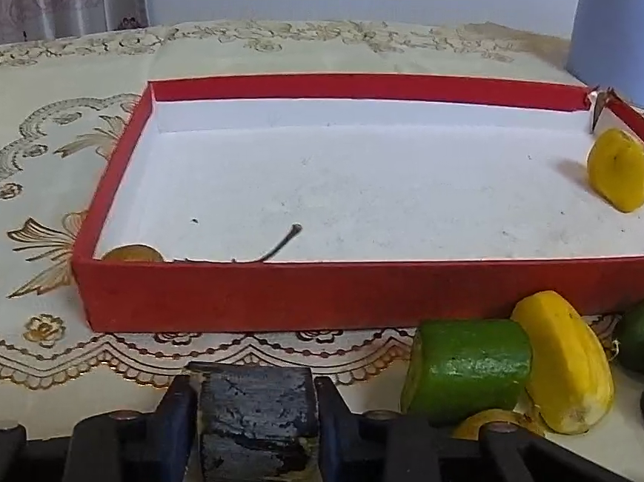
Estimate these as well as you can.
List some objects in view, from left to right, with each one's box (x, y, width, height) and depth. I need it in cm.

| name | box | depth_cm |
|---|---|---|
| yellow fruit | [101, 244, 63, 18] | 20.4 |
| green cucumber piece | [400, 319, 132, 106] | 15.0 |
| yellow fruit | [451, 409, 93, 32] | 14.0 |
| yellow fruit | [511, 291, 103, 144] | 15.3 |

